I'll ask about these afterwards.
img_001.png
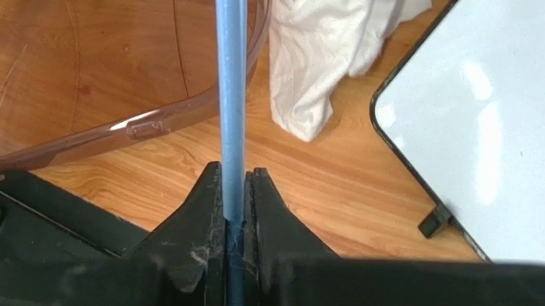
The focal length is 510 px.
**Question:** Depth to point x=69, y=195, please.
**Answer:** 57.3 cm

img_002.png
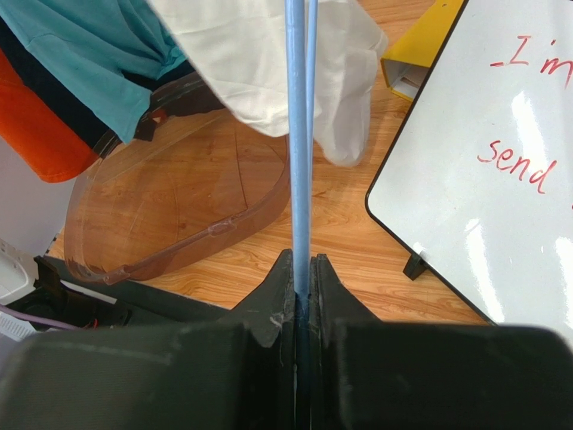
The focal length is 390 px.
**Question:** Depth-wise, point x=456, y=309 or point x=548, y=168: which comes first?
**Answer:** point x=548, y=168

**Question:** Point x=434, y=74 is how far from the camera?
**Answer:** 43.2 cm

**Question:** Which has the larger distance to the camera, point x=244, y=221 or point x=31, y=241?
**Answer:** point x=31, y=241

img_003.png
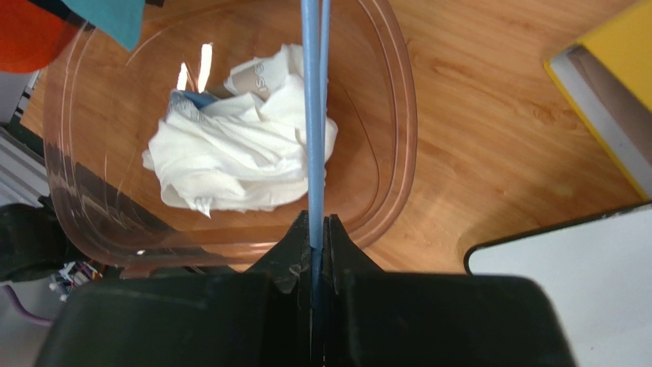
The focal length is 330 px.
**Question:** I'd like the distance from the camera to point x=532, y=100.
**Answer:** 37.5 cm

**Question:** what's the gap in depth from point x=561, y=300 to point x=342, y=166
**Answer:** 11.8 cm

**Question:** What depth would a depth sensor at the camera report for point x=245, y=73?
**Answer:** 38.4 cm

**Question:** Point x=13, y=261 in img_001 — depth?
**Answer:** 56.7 cm

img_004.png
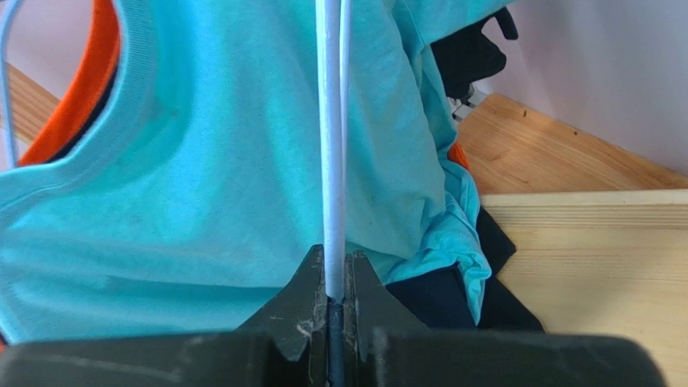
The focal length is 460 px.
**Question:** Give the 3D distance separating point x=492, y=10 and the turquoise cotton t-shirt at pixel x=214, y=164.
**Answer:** 24.5 cm

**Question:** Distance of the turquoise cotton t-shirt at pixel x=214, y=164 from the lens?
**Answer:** 24.8 cm

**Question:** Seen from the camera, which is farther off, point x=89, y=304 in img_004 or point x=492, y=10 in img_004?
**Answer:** point x=492, y=10 in img_004

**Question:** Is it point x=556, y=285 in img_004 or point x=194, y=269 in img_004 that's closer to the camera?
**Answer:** point x=194, y=269 in img_004

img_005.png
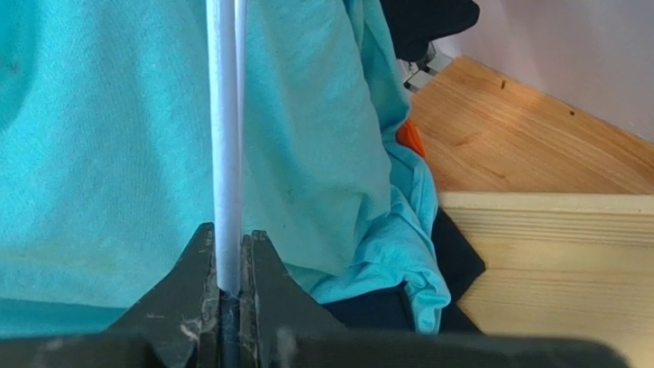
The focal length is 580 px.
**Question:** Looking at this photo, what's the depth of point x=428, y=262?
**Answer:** 44.9 cm

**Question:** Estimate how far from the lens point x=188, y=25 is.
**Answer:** 23.7 cm

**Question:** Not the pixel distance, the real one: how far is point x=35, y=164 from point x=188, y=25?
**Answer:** 8.5 cm

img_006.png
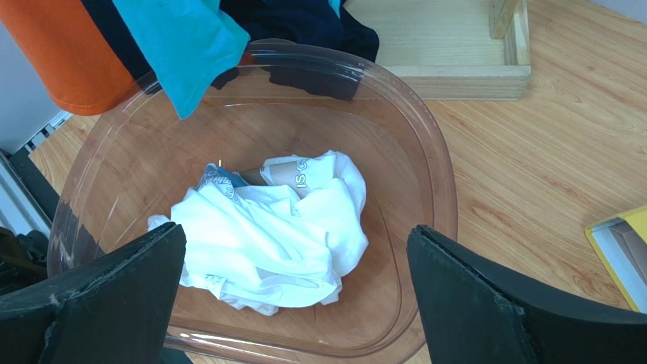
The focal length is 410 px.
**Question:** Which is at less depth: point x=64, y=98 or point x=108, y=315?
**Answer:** point x=108, y=315

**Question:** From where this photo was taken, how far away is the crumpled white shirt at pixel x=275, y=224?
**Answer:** 41.6 cm

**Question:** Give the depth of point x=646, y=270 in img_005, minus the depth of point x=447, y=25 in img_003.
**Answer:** 6.2 cm

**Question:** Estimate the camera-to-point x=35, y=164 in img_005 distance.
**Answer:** 21.2 cm

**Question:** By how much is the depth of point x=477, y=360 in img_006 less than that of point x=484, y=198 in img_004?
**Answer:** 42.9 cm

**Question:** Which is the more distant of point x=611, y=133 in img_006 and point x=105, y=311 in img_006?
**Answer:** point x=611, y=133 in img_006

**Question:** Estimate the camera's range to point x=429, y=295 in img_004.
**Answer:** 45.3 cm

